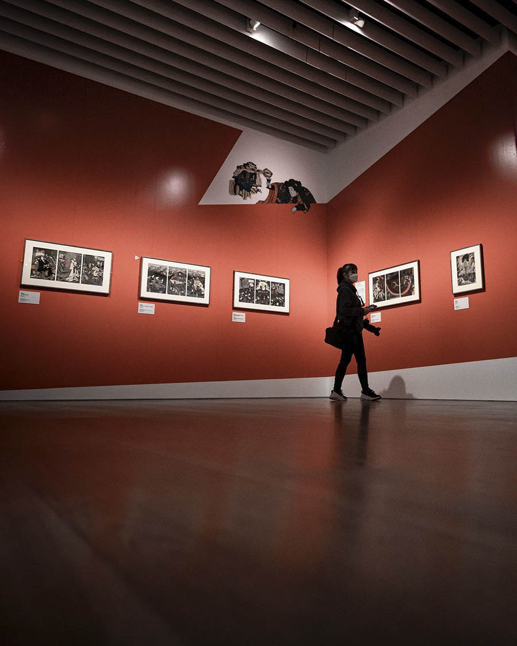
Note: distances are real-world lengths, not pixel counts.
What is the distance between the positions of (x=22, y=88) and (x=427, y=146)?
6120mm

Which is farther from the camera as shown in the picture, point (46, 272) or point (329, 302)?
point (329, 302)

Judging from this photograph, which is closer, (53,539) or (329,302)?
(53,539)

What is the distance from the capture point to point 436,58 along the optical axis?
6.68 meters

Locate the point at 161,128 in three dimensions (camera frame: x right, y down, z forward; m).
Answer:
(-1.62, -3.25, 7.10)

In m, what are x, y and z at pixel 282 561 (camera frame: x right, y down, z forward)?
(0.02, 0.16, 0.29)

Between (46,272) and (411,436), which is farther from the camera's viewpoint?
(46,272)

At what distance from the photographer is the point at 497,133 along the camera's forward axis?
584cm

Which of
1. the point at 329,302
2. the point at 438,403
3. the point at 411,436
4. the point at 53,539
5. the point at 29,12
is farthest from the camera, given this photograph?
the point at 329,302

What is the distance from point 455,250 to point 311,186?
3400mm

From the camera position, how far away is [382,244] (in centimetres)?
744

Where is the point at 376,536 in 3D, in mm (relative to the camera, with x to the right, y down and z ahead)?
(99, 180, 358)

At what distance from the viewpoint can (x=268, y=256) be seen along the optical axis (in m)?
7.84

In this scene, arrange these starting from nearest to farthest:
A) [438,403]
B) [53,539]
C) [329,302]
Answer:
1. [53,539]
2. [438,403]
3. [329,302]

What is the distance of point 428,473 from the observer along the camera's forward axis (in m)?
0.70

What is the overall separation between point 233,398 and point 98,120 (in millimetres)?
4771

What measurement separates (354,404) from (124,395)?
345 cm

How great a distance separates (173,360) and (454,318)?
4.19 m

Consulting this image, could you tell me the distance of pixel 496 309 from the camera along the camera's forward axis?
5582mm

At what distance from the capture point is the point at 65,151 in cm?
621

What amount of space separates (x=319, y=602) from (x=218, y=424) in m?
1.57

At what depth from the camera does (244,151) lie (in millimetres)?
7832

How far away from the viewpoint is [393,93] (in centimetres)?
734
